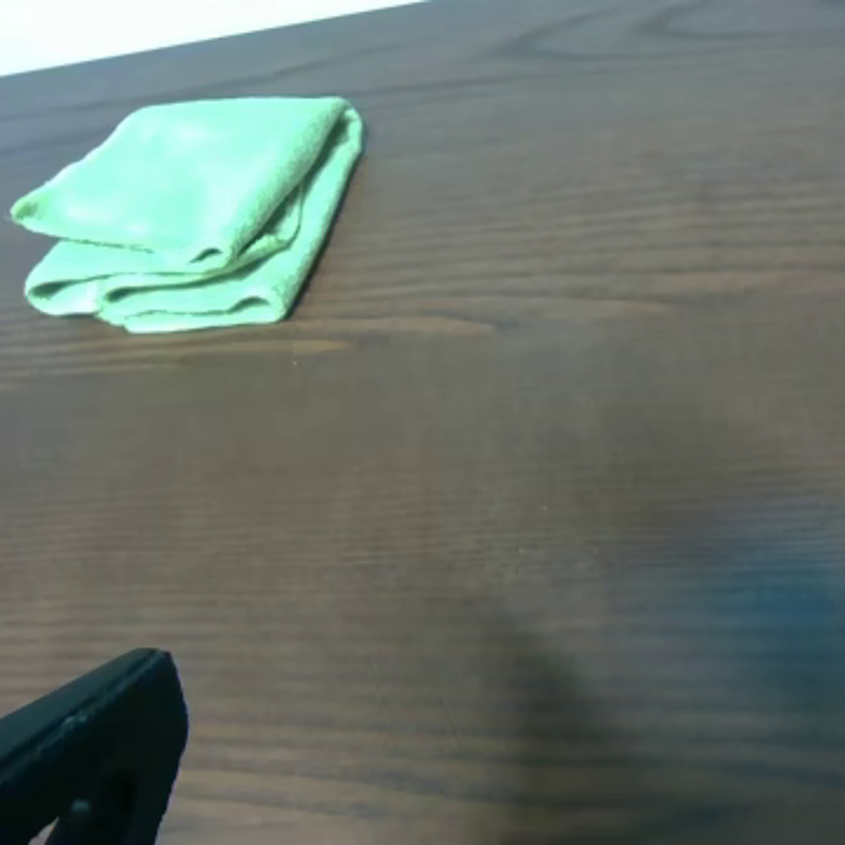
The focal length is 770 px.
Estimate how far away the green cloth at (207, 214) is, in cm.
36.8
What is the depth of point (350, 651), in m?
0.232
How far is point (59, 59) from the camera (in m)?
0.576
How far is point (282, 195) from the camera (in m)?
0.352
